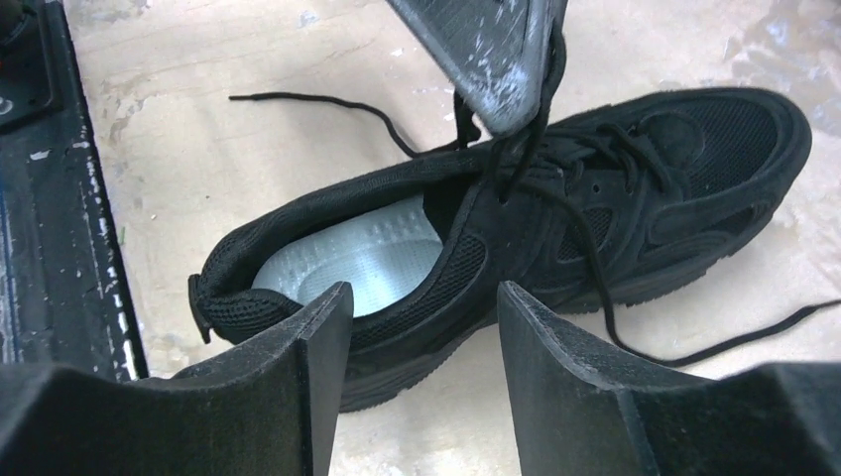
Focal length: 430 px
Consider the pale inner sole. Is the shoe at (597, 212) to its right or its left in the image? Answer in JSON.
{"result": "right"}
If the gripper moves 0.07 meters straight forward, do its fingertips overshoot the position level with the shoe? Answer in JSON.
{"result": true}
